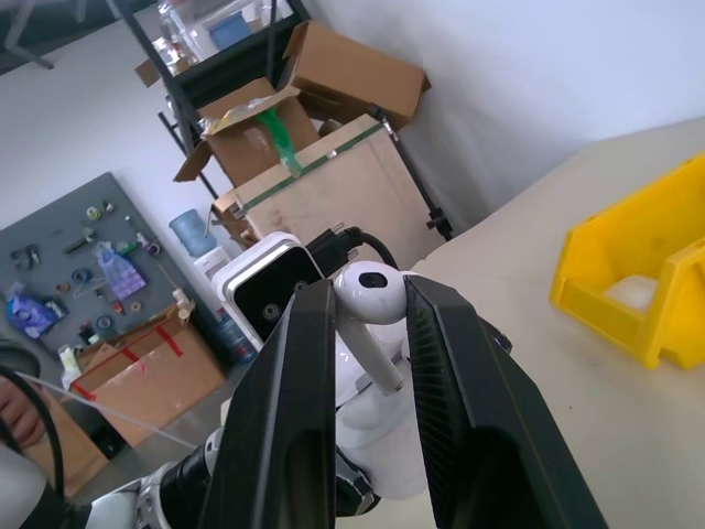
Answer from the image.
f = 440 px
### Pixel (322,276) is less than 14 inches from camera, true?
yes

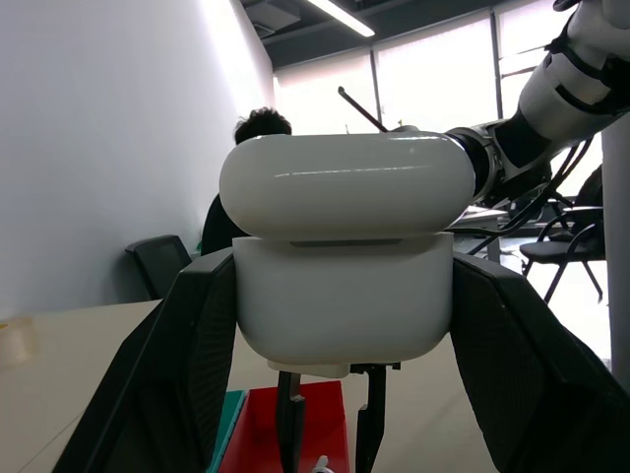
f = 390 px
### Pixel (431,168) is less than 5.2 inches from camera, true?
yes

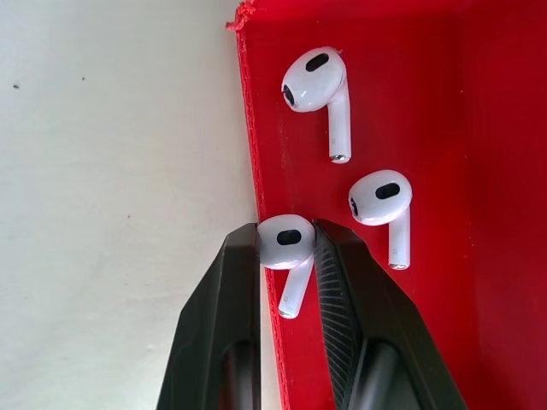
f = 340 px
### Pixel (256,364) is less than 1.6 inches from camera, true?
no

